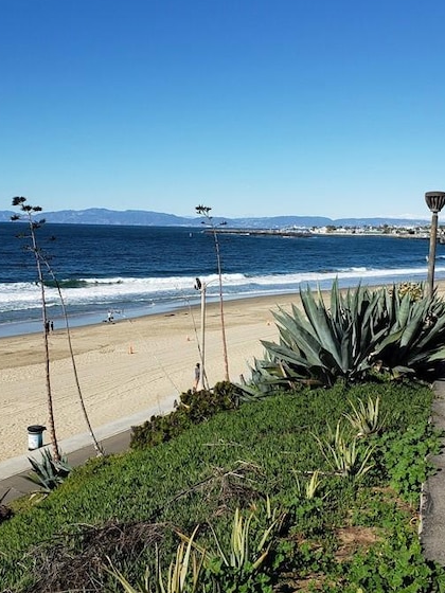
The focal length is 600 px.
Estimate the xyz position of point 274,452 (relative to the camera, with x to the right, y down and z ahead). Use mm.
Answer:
(435, 1291, 4995)

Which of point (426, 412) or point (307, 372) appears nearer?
point (426, 412)

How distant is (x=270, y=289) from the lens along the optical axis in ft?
140

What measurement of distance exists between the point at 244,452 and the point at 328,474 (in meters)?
0.91

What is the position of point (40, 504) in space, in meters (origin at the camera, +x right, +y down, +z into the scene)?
(-1.59, 1.82, 5.37)

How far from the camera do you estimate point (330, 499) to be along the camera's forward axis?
13.3ft

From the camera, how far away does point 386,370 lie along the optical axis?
24.2 feet

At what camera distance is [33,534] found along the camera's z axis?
4.33 m

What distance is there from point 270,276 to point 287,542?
2004 inches

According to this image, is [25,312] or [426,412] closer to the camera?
[426,412]

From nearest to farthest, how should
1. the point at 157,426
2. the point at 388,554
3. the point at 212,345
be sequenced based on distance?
the point at 388,554 → the point at 157,426 → the point at 212,345

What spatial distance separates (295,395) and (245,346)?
12759mm

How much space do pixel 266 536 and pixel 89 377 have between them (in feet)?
42.4

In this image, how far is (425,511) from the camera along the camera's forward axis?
3.77 meters

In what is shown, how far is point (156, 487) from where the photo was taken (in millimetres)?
4656

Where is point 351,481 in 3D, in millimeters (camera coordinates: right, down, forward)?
(916, 1314, 4285)

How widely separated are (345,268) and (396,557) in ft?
220

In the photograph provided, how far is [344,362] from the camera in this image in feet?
23.4

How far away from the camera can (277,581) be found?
3125 millimetres

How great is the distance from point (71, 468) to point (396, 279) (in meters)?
46.0

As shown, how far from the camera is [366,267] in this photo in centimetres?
7176

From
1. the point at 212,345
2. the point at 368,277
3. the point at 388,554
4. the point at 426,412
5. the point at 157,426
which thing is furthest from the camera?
the point at 368,277

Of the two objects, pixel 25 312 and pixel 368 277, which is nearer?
pixel 25 312
